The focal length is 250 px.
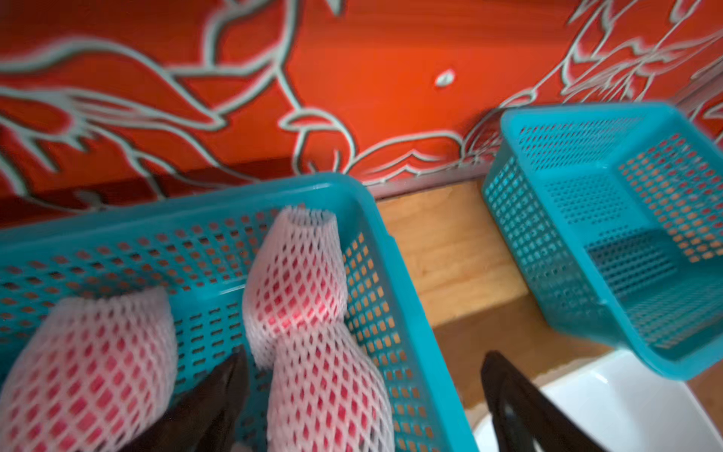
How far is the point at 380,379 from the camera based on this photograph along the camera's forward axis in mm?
187

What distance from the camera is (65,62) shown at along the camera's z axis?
142 millimetres

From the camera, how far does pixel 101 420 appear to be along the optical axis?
0.14 meters

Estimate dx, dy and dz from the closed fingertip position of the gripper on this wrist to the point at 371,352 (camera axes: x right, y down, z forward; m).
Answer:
(0.005, 0.057, 0.121)

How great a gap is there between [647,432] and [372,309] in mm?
315

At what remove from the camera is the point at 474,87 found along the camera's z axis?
0.901ft

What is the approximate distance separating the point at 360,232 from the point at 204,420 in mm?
149

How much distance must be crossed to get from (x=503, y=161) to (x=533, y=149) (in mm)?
90

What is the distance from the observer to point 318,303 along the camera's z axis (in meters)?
0.18

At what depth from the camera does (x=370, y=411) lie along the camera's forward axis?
0.16 m

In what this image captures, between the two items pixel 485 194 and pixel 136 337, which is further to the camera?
pixel 485 194

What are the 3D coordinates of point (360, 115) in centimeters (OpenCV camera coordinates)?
(-0.5, -9.6, 25.0)

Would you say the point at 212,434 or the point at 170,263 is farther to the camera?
the point at 170,263

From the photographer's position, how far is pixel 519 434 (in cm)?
7.6

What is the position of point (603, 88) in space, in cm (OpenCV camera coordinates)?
(34.7, -17.8, 36.8)

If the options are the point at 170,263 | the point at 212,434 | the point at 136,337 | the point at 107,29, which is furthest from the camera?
the point at 170,263

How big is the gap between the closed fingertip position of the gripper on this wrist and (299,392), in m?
0.09

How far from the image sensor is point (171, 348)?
0.575 feet

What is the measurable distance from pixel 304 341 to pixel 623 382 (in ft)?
1.05

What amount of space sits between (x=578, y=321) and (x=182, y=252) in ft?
1.20

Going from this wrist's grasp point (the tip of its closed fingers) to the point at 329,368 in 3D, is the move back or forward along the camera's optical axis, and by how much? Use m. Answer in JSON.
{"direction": "forward", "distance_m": 0.072}

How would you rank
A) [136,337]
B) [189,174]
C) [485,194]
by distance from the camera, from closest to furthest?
[136,337] < [189,174] < [485,194]

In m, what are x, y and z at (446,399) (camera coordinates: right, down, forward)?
(0.050, 0.104, 0.155)

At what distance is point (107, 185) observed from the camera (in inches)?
8.42

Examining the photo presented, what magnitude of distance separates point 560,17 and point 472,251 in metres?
0.24

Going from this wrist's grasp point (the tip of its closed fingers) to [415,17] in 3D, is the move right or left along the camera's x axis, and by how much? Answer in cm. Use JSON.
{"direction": "right", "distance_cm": 3.7}

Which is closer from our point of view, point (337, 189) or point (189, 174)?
point (337, 189)
